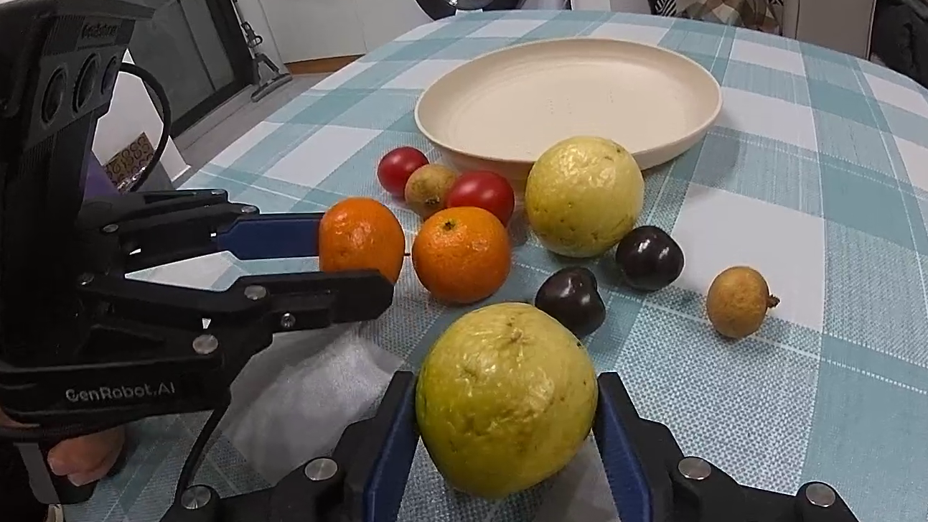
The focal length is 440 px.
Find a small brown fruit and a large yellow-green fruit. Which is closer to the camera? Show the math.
Small brown fruit: pixel (427, 187), depth: about 21.9 cm
Large yellow-green fruit: pixel (507, 385), depth: about 9.9 cm
Comparison: 9.9 < 21.9
Answer: large yellow-green fruit
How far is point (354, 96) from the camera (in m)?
0.410
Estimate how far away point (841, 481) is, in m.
0.107
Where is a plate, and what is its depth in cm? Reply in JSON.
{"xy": [494, 113], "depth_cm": 31.0}
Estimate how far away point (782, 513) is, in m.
0.064
